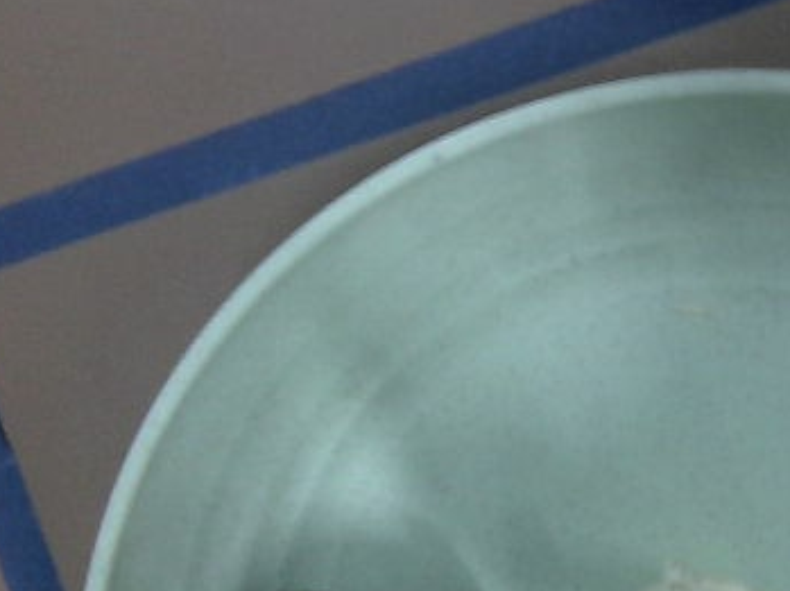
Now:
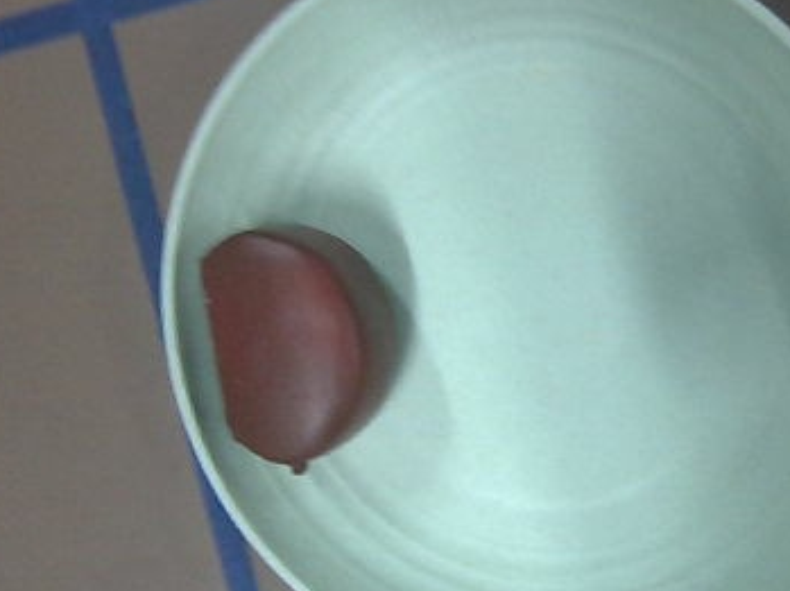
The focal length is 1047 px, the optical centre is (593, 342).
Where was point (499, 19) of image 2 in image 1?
[618, 227]
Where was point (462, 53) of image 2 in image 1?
[558, 285]
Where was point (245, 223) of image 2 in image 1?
out of view
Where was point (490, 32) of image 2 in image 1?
[603, 249]
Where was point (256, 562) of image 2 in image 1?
out of view
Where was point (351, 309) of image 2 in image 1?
out of view
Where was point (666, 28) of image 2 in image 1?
out of view
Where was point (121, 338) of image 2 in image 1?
out of view
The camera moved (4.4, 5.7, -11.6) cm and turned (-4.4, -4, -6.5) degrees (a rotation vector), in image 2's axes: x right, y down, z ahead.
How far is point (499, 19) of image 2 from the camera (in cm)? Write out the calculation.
Same point in image 1: (618, 227)
Lens distortion: small
With the camera's turn undone = (618, 227) rotated by (4.4, 4, 6.5) degrees = (710, 152)
Shift in x = 710 - 499 = 211 px
Pixels from centre = 710 - 593 = 117 px
Depth = (focal length · move right - pixels from centre · move ahead) / shift = (1047 · 4.4 - 117 · (-11.6)) / 211 = (4606.8 - (-1357.2)) / 211 = 5964 / 211 = 28.3 cm
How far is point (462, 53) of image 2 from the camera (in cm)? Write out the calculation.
Same point in image 1: (558, 285)
Lens distortion: small
With the camera's turn undone = (558, 285) rotated by (4.4, 4, 6.5) degrees = (642, 204)
Shift in x = 642 - 462 = 180 px
Pixels from centre = 642 - 593 = 49 px
Depth = (focal length · move right - pixels from centre · move ahead) / shift = (1047 · 4.4 - 49 · (-11.6)) / 180 = (4606.8 - (-568.4)) / 180 = 5175.2 / 180 = 28.8 cm
